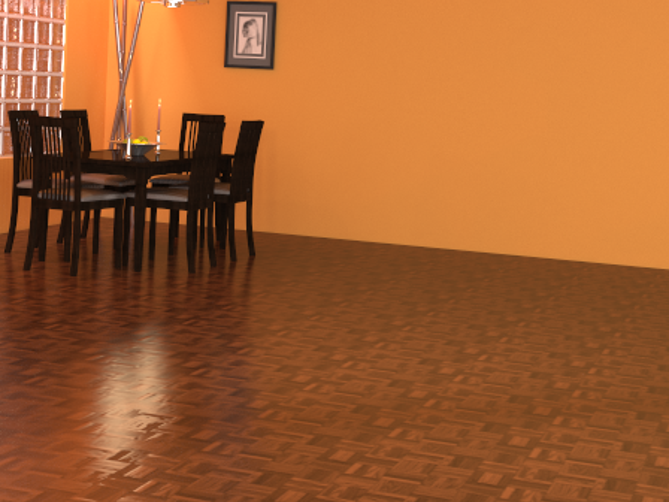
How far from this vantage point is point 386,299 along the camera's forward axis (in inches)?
256

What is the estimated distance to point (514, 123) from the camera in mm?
8432

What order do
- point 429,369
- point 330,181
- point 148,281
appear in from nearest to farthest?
point 429,369, point 148,281, point 330,181

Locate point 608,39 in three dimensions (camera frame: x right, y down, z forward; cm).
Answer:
(169, -131, 820)

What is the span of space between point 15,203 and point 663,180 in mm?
3888

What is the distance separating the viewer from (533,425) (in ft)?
13.9

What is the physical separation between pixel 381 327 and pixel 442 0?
11.1ft

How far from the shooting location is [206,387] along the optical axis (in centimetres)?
448

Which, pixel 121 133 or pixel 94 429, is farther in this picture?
pixel 121 133

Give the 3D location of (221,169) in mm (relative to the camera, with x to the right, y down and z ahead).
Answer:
(-676, -488, 7890)

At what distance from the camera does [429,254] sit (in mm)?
8307

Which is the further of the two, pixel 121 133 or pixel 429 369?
pixel 121 133

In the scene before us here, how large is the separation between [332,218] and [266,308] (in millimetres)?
2875

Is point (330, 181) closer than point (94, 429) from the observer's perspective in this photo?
No

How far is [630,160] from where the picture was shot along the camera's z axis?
8235 mm

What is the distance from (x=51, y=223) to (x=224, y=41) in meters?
1.71

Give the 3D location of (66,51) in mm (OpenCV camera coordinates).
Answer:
(-1795, -1334, 8726)

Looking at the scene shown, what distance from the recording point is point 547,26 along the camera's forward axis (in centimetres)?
830

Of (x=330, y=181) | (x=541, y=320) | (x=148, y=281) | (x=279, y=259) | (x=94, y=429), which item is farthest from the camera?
(x=330, y=181)

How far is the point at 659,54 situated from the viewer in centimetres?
811

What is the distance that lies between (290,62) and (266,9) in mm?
392

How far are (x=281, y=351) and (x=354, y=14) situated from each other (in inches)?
160

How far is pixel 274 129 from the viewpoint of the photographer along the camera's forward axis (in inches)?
352
